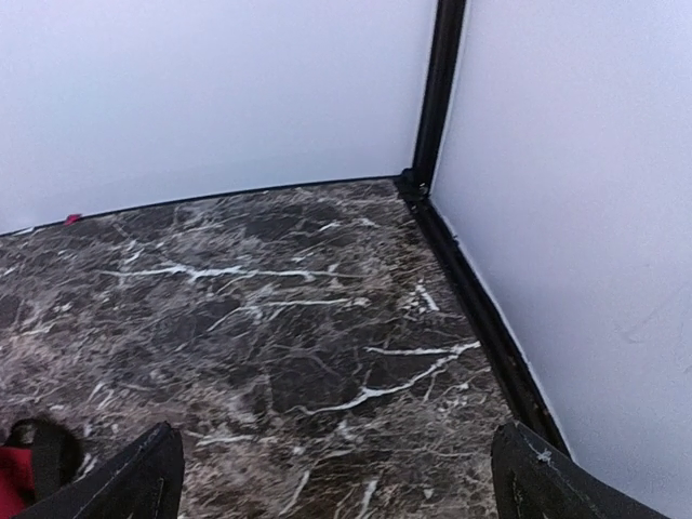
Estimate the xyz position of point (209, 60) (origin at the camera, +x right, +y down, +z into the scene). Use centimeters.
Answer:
(-16.1, -25.4, 40.5)

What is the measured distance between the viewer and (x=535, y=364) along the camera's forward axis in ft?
1.180

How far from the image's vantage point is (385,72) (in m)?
0.471

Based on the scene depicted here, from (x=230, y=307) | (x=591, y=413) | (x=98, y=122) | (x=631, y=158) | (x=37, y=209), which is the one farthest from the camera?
(x=37, y=209)

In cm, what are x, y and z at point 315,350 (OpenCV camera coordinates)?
(-2.0, 8.6, 34.3)

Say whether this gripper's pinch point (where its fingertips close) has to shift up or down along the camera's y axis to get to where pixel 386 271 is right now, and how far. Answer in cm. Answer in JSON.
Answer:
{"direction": "up", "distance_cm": 3.9}

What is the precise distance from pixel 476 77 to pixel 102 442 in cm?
57.6

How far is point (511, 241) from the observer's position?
0.395 m

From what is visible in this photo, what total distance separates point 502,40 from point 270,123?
0.322 meters

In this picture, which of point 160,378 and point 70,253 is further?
point 70,253

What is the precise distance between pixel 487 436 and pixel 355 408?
121 mm

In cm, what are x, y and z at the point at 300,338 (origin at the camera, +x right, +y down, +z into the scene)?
(-3.5, 7.6, 35.1)

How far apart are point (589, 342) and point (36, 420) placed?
53.6 cm

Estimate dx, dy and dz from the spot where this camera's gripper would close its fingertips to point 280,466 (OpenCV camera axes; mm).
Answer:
(-45, 113, 170)

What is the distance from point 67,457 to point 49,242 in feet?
1.107

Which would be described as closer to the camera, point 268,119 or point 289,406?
point 289,406

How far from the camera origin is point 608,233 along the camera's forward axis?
25.4 cm

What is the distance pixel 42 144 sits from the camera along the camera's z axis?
15.94 inches

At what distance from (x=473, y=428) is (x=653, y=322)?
0.583ft

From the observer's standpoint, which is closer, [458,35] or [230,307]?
[230,307]

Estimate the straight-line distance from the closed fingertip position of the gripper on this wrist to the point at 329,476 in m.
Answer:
0.205

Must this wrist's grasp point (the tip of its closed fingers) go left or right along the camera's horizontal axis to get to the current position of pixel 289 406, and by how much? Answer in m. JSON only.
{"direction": "left", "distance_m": 0.041}

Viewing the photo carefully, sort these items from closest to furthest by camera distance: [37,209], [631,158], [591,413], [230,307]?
[631,158], [591,413], [230,307], [37,209]

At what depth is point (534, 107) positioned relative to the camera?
12.62 inches

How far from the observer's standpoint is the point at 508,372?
1.143 ft

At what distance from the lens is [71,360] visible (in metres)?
0.311

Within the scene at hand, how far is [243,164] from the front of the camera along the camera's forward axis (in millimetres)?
523
